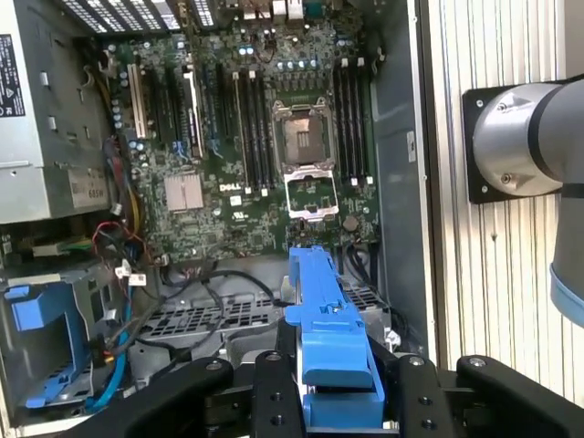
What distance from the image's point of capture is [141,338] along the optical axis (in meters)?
0.411

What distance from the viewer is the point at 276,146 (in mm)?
467

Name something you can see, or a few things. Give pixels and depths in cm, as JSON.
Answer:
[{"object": "motherboard", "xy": [256, 137], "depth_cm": 46.4}]

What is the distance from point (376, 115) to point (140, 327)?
1.287 feet

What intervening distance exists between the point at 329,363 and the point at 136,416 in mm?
54

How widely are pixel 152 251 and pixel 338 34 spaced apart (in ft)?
1.211

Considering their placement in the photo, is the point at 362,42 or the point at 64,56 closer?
the point at 64,56

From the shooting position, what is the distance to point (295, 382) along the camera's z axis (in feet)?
0.327

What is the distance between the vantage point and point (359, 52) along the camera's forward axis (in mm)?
462

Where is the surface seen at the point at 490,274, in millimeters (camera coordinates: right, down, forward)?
(303, 77, 548)

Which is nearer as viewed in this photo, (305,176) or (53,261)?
(53,261)

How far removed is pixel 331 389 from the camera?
0.352ft

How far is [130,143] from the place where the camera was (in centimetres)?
44.5

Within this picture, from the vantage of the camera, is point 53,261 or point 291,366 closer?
point 291,366

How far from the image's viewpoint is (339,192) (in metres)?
0.481

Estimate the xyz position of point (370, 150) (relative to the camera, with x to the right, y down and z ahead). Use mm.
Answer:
(103, -98, 477)

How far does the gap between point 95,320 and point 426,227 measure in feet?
1.116

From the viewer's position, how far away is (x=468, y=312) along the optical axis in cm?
55.1
